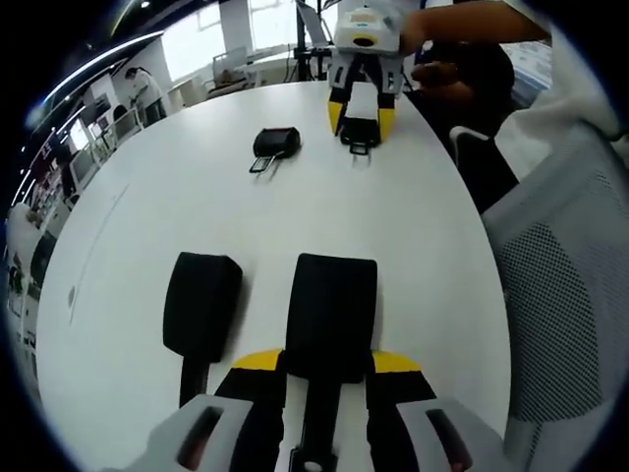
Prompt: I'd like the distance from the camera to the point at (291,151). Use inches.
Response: 9.2

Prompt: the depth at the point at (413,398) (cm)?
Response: 5.9

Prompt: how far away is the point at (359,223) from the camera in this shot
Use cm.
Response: 17.9

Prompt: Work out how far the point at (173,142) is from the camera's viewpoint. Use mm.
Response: 315

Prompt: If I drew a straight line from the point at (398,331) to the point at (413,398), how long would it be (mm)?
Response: 75

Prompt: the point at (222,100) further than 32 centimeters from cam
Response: yes

